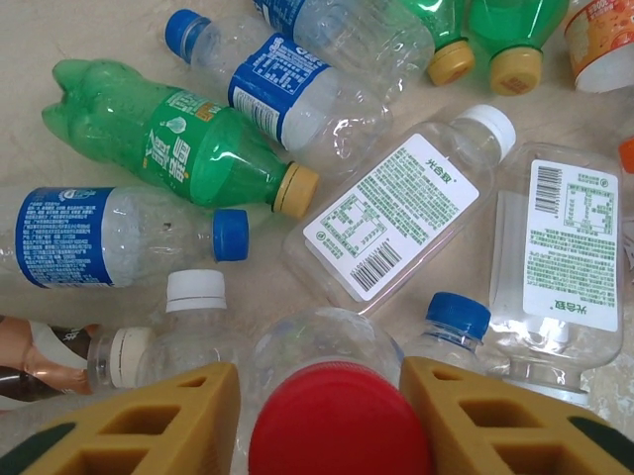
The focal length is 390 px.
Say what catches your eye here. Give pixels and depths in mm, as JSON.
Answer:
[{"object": "red-capped bottle", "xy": [342, 435], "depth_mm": 66}]

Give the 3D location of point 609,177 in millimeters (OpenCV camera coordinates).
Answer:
(175, -34, 225)

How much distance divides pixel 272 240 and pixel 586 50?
0.809ft

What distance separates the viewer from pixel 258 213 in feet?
0.840

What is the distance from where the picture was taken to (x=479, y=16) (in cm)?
26.6

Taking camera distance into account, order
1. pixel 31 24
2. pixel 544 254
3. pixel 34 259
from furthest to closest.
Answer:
pixel 31 24 > pixel 544 254 > pixel 34 259

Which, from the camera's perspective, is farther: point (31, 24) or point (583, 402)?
point (31, 24)

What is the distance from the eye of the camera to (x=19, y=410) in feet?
0.725

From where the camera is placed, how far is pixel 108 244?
0.194 metres

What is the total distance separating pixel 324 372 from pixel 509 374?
0.198 m

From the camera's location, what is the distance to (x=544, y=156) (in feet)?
0.746

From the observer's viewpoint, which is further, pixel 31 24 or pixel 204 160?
pixel 31 24

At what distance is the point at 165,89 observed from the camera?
0.715 ft

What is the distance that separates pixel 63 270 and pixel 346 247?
147 mm

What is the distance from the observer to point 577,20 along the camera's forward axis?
26.4cm

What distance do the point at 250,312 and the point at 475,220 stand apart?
0.160 m

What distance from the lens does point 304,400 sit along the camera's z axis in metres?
0.068

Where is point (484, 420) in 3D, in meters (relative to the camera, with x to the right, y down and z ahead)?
(0.032, 0.035, 0.072)
